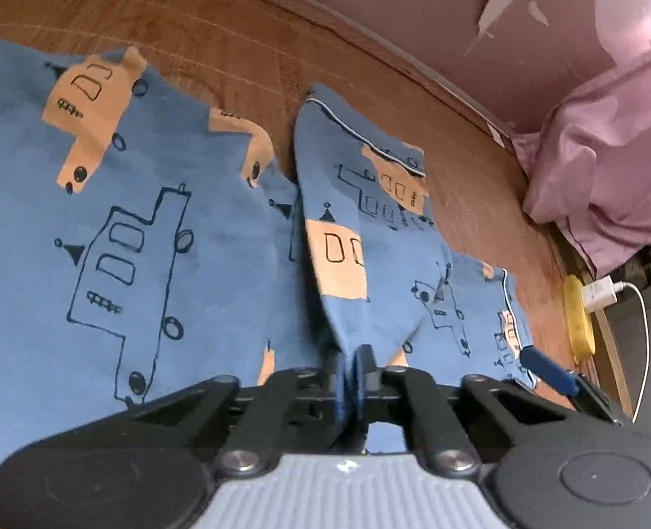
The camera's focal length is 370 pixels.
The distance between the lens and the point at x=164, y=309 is 14.2 cm.
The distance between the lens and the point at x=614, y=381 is 51.0 cm.
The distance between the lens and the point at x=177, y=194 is 16.7 cm.
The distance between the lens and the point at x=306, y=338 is 17.8 cm.
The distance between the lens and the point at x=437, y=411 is 7.7 cm.
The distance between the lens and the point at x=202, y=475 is 5.5 cm.
